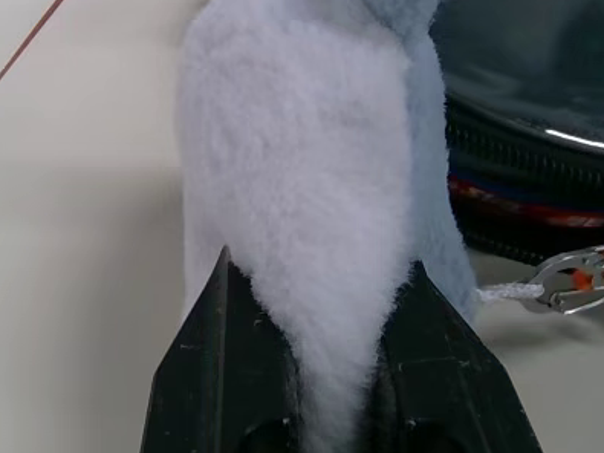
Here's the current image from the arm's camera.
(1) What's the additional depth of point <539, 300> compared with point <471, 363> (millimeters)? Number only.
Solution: 72
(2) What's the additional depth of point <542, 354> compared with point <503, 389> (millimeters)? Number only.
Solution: 70
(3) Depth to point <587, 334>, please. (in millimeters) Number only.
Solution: 136
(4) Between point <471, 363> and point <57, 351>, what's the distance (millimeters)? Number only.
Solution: 98
